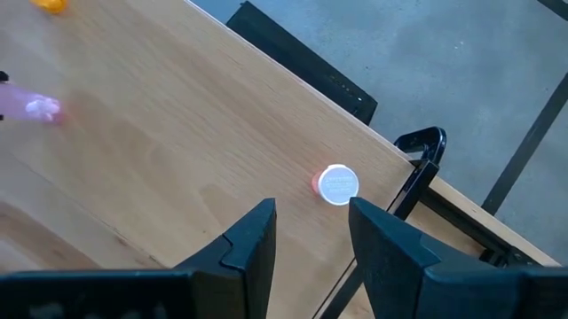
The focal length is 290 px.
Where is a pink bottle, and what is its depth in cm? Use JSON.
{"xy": [24, 105], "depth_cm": 24.1}
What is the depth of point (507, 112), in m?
1.290
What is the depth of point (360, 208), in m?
0.095
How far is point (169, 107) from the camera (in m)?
0.248
